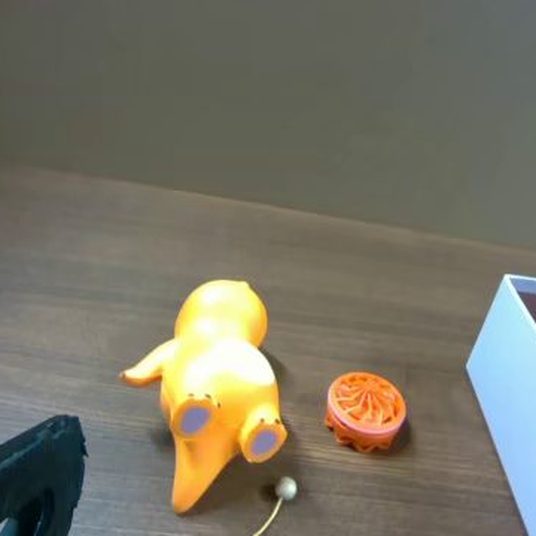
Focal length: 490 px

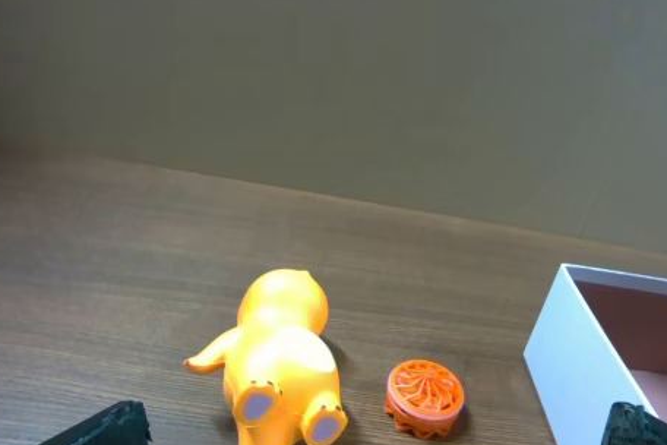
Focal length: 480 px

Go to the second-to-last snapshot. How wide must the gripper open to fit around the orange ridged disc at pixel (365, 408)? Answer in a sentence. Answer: A gripper closing on the orange ridged disc at pixel (365, 408) needs an opening of about 51 millimetres.
